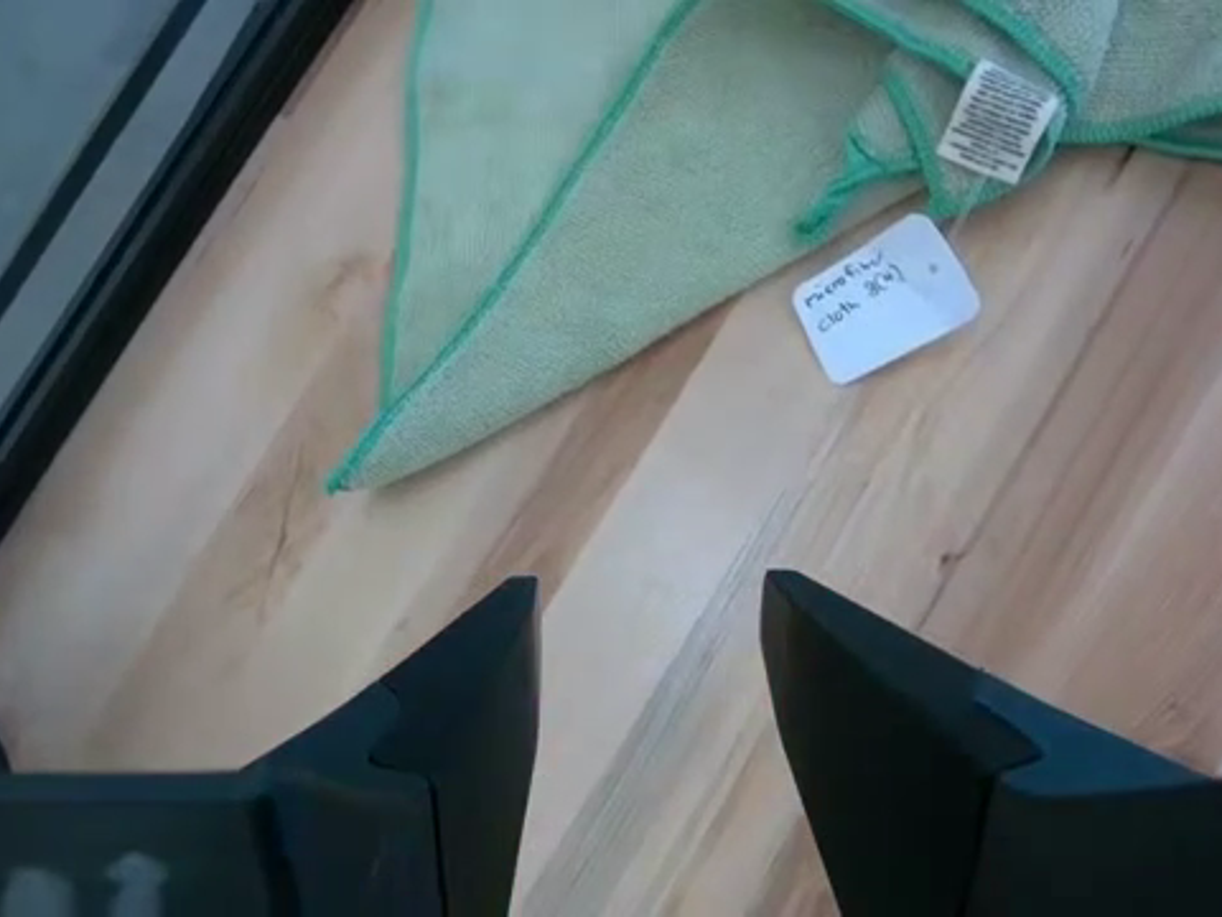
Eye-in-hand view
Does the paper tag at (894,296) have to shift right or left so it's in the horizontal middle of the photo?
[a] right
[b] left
b

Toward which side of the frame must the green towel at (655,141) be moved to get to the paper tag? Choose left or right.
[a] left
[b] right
b

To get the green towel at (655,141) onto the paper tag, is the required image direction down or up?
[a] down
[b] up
a

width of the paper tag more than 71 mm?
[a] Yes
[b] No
b

